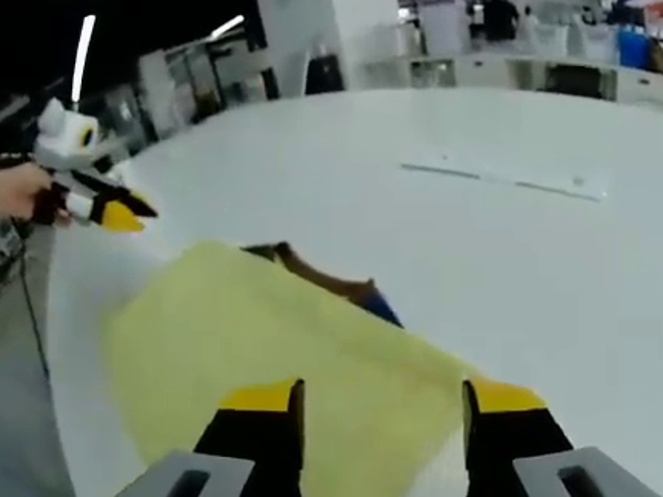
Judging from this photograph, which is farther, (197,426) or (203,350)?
(203,350)

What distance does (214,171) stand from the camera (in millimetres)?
715

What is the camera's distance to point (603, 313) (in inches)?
6.94

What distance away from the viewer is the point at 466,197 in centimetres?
35.3

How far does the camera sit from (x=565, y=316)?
7.45 inches

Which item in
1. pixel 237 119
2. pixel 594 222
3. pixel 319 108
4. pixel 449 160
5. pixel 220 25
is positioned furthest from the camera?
pixel 220 25

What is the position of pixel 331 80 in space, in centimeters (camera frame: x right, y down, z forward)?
(-4.0, -143.6, 256.0)

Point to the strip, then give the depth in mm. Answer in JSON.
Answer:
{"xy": [445, 171], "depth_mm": 420}

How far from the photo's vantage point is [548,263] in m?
0.235

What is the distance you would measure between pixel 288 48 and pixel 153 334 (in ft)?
10.916

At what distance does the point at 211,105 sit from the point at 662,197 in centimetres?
673.5

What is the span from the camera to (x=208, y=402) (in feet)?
0.685

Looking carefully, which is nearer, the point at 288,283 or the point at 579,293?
the point at 579,293

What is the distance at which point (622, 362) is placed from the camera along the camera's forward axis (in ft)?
0.462

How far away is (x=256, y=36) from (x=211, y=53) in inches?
115.08

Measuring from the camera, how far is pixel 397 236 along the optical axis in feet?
1.074

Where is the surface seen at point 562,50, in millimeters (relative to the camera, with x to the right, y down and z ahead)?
(1425, -1292, 1416)

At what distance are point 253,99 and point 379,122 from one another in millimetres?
5537
